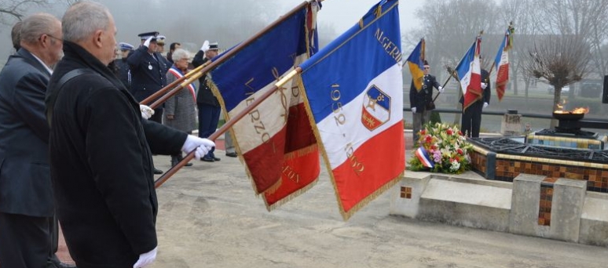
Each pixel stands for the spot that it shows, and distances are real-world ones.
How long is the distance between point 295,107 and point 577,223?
9.30ft

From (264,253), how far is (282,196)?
685mm

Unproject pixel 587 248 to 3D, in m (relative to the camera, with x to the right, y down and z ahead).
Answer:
(2.48, 1.00, 4.87)

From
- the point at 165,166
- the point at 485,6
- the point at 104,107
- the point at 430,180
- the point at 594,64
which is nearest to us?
the point at 104,107

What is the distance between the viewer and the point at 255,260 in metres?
4.42

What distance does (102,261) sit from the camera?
7.43ft

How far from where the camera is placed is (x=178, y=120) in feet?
28.2

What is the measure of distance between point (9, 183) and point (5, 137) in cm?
28

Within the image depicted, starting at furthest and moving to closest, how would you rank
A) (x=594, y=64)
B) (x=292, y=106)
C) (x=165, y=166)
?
1. (x=594, y=64)
2. (x=165, y=166)
3. (x=292, y=106)

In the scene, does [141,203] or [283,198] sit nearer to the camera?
[141,203]

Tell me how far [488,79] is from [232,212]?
8.90 metres

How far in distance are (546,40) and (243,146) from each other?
26.5 metres

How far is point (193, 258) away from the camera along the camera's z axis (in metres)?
4.42

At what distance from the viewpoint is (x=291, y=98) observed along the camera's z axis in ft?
13.4

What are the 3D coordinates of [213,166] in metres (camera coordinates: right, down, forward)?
(-1.42, 0.51, 8.70)

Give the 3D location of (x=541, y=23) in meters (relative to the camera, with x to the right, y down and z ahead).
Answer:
(15.55, -7.27, 36.33)

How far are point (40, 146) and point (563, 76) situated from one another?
1743 cm

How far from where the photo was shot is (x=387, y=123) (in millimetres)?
3970

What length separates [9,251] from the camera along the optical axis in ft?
11.0

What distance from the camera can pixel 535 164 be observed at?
580 centimetres

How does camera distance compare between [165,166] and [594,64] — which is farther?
[594,64]

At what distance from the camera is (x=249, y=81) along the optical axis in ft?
13.0

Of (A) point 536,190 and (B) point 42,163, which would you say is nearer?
(B) point 42,163
